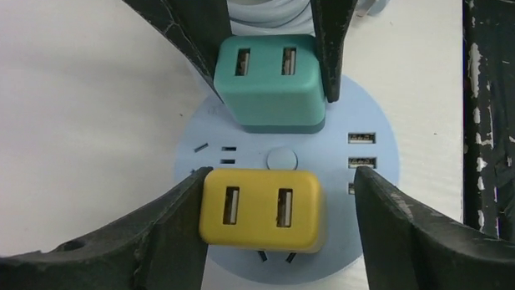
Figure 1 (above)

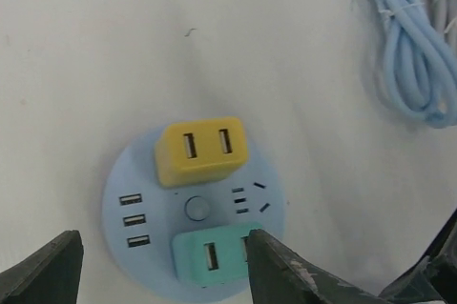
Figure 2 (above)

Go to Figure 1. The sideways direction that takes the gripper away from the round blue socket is left.
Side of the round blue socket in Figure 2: left.
